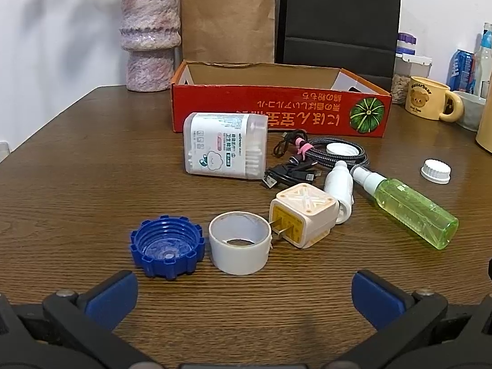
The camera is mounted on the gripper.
Prompt: Need the farther of the blue cap at (166, 247) and the black bag at (341, 9) from the camera.
Response: the black bag

Prompt: Between the open red cardboard box at (279, 109) and the cream plug adapter at (304, 214), which is at greater depth?
Response: the open red cardboard box

Prompt: The cotton-swab box at (224, 145) vs the bear mug at (429, 98), which is nearer the lens?
Response: the cotton-swab box

